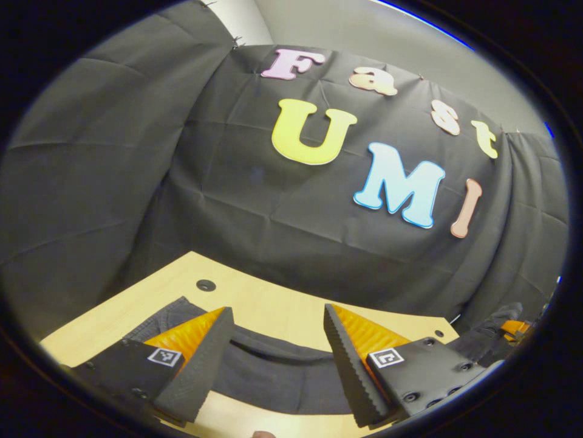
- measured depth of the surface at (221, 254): 38.7 inches.
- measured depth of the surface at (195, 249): 40.3 inches.
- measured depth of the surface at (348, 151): 32.0 inches.
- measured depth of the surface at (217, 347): 3.4 inches.
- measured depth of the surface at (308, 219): 34.6 inches.
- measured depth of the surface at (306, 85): 31.3 inches.
